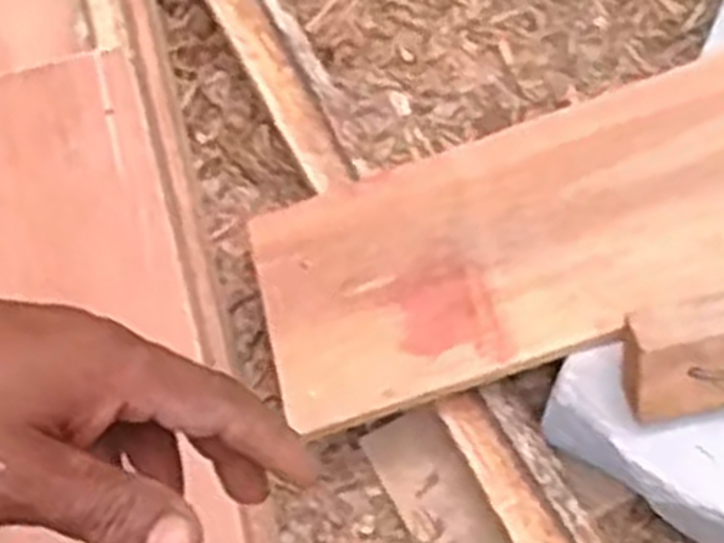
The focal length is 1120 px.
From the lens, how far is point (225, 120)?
96.1 centimetres

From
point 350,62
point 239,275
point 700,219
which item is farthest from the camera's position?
point 350,62

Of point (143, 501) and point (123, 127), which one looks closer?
point (143, 501)

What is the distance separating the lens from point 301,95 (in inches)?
35.36

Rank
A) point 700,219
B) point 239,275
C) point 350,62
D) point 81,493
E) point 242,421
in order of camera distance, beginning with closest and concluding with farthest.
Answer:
1. point 81,493
2. point 242,421
3. point 700,219
4. point 239,275
5. point 350,62

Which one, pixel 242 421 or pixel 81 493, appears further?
pixel 242 421

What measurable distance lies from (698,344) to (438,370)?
172mm

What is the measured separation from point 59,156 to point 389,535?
34.4 centimetres

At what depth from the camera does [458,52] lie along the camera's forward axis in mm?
982

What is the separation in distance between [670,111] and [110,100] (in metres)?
0.388

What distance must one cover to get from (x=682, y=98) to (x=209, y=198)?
0.379 meters

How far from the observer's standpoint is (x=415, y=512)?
0.790 meters

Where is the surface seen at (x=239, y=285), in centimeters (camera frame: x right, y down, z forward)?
(-9.4, 1.2, 87.6)

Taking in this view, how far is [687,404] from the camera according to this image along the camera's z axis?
0.676 m

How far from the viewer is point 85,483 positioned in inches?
12.31

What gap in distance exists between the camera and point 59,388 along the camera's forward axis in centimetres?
31.1

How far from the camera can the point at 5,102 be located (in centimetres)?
79.5

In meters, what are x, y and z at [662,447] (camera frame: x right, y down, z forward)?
(0.190, 0.110, 0.687)

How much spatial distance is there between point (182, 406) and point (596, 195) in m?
0.496

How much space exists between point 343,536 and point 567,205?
11.09 inches

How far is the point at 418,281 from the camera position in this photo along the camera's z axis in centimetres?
77.3

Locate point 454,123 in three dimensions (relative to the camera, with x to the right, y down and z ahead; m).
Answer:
(0.078, -0.124, 0.956)
